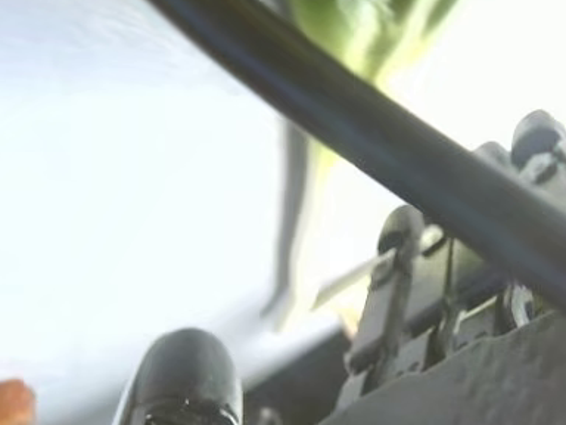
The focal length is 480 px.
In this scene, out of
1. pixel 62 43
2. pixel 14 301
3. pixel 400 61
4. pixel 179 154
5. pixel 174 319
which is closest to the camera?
pixel 62 43

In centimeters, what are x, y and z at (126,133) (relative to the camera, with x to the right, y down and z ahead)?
(-4.9, -2.5, 17.3)

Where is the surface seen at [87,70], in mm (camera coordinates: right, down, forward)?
(-50, -37, 145)

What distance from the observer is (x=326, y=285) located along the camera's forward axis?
46.7 cm

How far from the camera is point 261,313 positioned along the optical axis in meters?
0.451

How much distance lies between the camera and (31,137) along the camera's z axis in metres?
0.159

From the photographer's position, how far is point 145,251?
0.823 ft

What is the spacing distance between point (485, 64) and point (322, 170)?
0.092 metres

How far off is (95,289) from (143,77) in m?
0.147

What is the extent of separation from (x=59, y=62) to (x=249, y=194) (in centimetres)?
11.2

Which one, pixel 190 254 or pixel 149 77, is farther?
pixel 190 254

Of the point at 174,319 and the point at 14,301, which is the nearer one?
the point at 14,301

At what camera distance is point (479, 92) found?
242 millimetres

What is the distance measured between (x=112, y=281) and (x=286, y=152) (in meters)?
0.117

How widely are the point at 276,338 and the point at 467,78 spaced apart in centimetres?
43.7

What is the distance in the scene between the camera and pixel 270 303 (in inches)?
16.92

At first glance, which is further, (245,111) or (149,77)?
(245,111)

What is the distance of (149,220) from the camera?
0.226m

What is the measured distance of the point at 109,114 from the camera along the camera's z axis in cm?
16.3

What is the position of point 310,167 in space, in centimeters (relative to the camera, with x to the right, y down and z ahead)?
(1.3, -2.1, 23.7)

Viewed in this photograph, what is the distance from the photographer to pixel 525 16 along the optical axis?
0.656 feet

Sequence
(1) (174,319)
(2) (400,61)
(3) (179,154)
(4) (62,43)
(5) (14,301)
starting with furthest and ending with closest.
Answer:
(1) (174,319), (5) (14,301), (3) (179,154), (2) (400,61), (4) (62,43)

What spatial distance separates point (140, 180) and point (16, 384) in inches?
8.27
